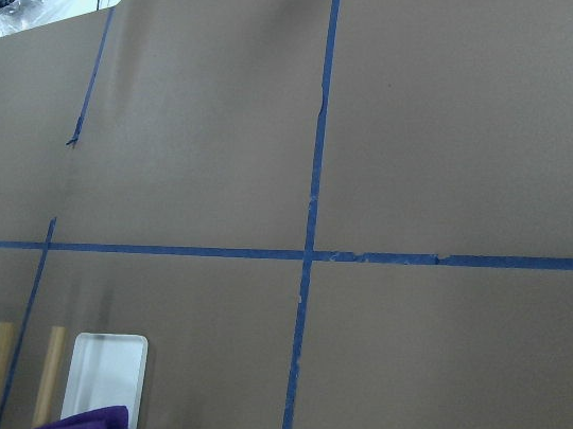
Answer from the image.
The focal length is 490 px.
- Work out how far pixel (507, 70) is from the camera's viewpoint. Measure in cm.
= 46.4
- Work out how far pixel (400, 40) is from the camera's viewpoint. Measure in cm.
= 52.8
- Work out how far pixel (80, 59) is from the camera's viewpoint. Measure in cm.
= 78.9
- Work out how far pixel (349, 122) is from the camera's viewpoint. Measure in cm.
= 52.6
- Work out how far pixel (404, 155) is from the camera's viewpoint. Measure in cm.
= 48.6
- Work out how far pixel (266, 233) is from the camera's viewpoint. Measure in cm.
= 53.2
